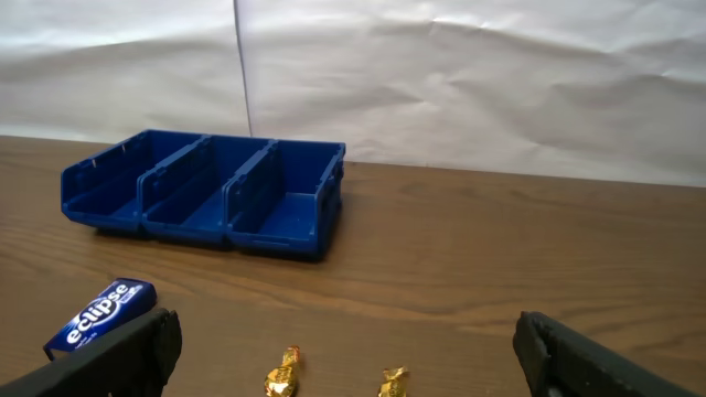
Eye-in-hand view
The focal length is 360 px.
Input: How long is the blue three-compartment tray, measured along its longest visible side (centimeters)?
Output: 30.5 cm
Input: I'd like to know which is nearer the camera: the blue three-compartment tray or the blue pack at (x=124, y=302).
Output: The blue pack
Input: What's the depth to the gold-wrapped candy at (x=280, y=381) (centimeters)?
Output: 26.1 cm
